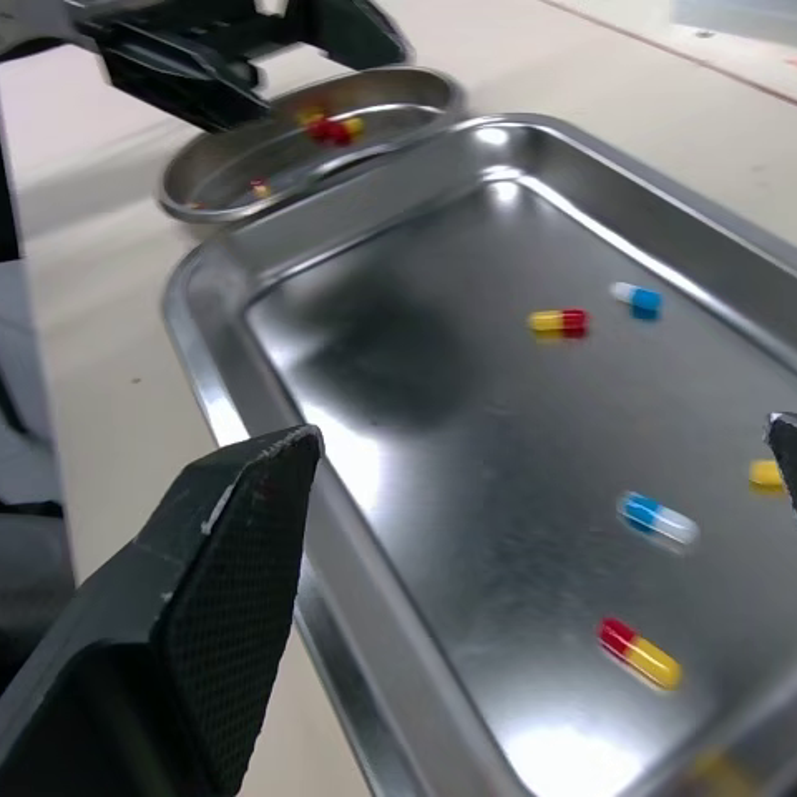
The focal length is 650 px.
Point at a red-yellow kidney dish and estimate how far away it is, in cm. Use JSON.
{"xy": [203, 181], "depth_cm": 37.5}
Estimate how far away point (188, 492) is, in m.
0.072
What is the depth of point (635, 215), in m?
0.285
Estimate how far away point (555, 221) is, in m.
0.310
